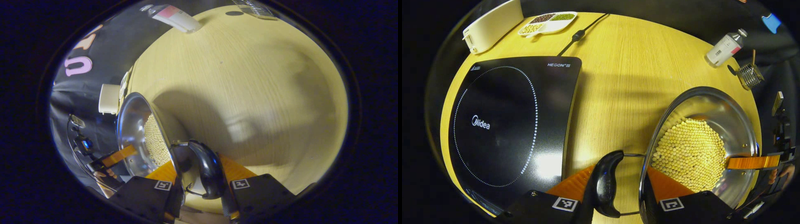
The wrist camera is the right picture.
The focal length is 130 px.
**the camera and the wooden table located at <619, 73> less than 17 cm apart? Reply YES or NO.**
NO

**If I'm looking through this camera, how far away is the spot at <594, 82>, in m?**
0.211 m

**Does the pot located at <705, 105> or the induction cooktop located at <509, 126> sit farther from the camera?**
the pot

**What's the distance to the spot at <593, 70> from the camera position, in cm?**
22.0 cm

